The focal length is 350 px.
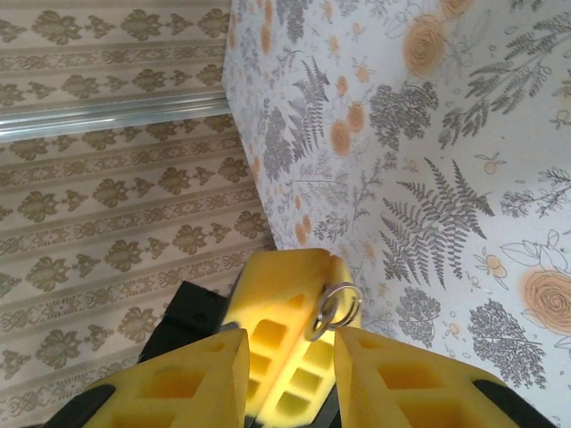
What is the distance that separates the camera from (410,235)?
31.9 cm

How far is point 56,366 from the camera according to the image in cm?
61.2

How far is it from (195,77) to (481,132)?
703 millimetres

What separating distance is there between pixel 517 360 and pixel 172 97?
810mm

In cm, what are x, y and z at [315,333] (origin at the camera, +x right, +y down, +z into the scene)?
(0.9, 3.9, 11.4)

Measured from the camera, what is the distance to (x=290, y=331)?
115 mm

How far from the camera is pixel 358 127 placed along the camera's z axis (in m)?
0.36

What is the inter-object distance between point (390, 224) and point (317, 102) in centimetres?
17.8

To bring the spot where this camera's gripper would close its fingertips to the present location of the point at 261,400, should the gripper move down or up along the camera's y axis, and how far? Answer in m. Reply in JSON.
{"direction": "down", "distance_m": 0.030}

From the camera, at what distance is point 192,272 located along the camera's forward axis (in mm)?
729

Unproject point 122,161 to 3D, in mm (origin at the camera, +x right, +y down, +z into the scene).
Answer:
(-368, -115, 771)

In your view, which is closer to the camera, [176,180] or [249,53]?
[249,53]

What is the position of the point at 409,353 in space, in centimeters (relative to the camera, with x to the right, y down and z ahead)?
(2.6, 3.0, 7.4)

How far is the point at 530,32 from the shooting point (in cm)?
18.9

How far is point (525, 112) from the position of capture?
20.0 centimetres

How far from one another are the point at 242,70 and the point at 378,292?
485 mm

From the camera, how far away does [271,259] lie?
5.03 inches

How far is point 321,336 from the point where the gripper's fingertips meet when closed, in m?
0.03

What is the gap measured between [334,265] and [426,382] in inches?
2.04

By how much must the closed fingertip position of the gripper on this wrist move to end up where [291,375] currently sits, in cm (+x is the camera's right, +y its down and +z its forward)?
(0.0, 2.0, 2.6)

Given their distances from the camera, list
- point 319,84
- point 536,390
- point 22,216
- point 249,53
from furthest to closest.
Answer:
point 22,216
point 249,53
point 319,84
point 536,390

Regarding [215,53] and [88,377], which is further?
[215,53]

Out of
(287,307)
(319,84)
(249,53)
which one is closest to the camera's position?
(287,307)

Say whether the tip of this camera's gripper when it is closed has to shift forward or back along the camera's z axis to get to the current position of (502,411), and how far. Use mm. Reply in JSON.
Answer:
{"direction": "back", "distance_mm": 38}

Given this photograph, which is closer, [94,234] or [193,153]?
[94,234]

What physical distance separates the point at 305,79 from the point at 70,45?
46.4 centimetres

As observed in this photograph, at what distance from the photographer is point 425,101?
0.878ft
